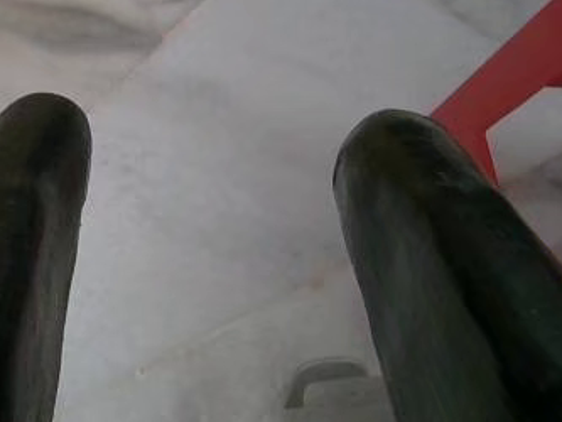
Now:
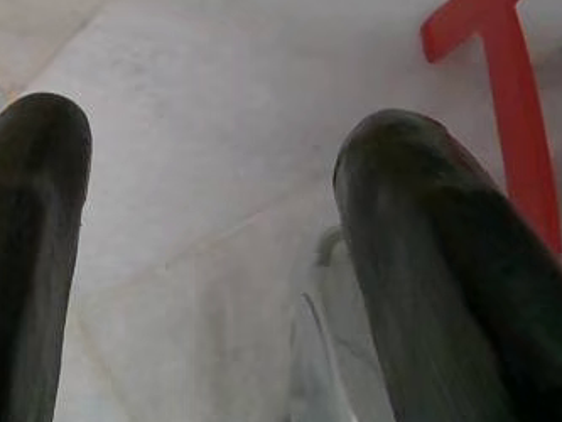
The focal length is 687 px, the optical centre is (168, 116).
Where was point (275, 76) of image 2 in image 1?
[258, 183]
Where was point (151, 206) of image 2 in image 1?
[130, 308]
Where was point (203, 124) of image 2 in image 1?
[185, 226]
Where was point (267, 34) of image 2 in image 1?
[251, 141]
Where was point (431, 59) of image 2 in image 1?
hidden
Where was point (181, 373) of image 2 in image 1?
out of view
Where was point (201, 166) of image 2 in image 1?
[182, 269]
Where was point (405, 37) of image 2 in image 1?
hidden
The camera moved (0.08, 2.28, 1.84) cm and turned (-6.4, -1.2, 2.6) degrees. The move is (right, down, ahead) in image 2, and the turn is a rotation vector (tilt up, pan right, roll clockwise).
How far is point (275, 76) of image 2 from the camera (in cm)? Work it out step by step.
Same point in image 1: (258, 183)
Lens distortion: small
Without the rotation = (258, 183) rotated by (6.4, 1.2, -2.6) degrees = (273, 102)
Disparity in y = 102 − 76 = 26 px
Pixels from centre = 102 − 116 = -14 px
Depth = (focal length × move down − pixels from centre × move ahead) / disparity = (687 × 2.28 − (-14) × 1.84) / 26 = (1566.36 − (-25.76)) / 26 = 1592.12 / 26 = 61.2 cm
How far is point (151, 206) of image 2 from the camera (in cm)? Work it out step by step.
Same point in image 1: (130, 308)
Lens distortion: small
Without the rotation = (130, 308) rotated by (6.4, 1.2, -2.6) degrees = (152, 229)
Disparity in y = 229 − 206 = 23 px
Pixels from centre = 229 − 116 = 113 px
Depth = (focal length × move down − pixels from centre × move ahead) / disparity = (687 × 2.28 − 113 × 1.84) / 23 = (1566.36 − 207.92) / 23 = 1358.44 / 23 = 59.1 cm
